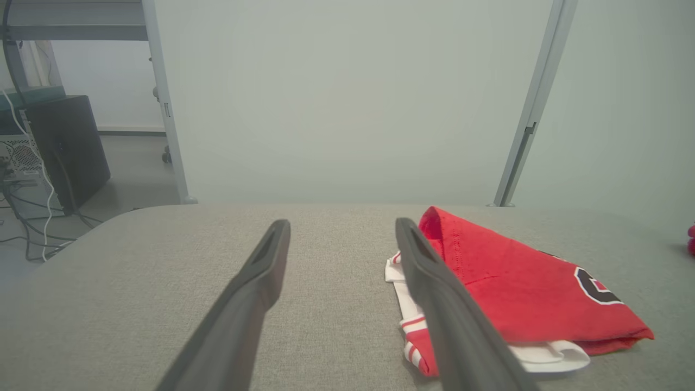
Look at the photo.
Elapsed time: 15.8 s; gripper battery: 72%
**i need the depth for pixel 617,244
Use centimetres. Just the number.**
41.8

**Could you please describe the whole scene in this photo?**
Two grey gripper fingers reach over a grey, fabric-like surface, with a crumpled red and white piece of fabric lying on the right. Pale panels with metal frames stand behind the surface. On the left, a dark computer-like case and some loose cables can be seen in the background.

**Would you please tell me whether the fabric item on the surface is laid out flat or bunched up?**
It is bunched up and loosely folded over itself.

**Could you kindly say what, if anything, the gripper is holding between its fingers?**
The gripper is holding nothing between its open fingers.

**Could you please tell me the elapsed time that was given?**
15.8 s

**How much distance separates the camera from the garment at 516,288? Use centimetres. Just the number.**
25.1

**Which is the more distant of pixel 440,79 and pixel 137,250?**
pixel 440,79

